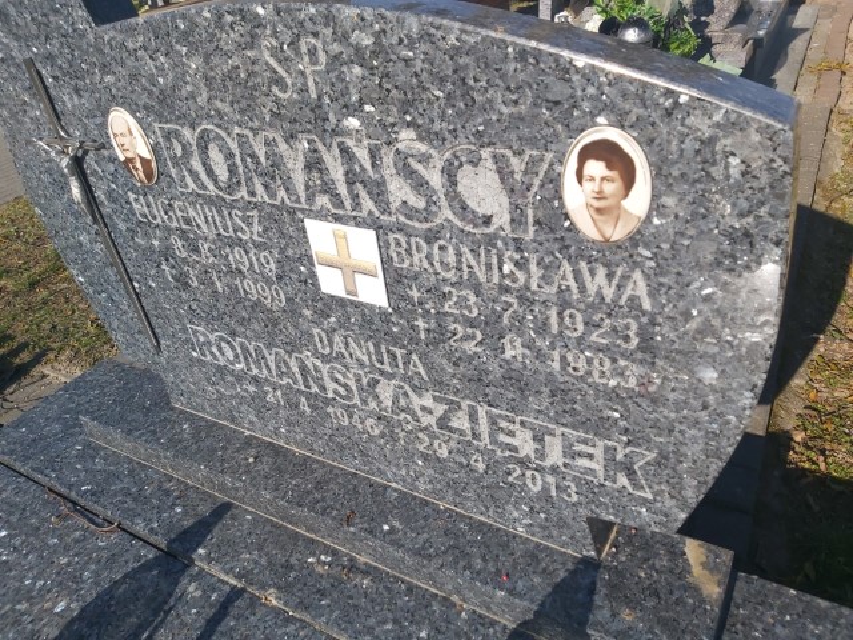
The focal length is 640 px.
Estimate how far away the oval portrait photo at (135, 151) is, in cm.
117.8
